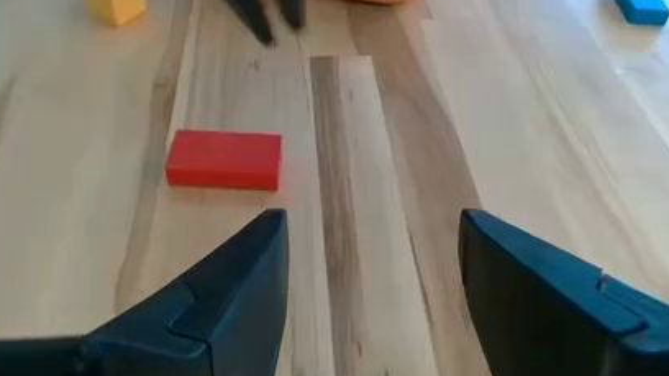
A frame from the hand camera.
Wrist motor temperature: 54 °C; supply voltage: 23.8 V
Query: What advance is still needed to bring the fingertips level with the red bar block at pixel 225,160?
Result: 17.1 cm
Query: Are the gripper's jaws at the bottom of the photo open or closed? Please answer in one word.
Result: Open
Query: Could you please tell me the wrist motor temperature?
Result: 54 °C
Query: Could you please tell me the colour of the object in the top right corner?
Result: It is blue.
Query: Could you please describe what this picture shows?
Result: A red rectangular block lies on a striped wooden surface in front of a pair of dark gripper fingers, with a few other objects partly visible along the top edge.
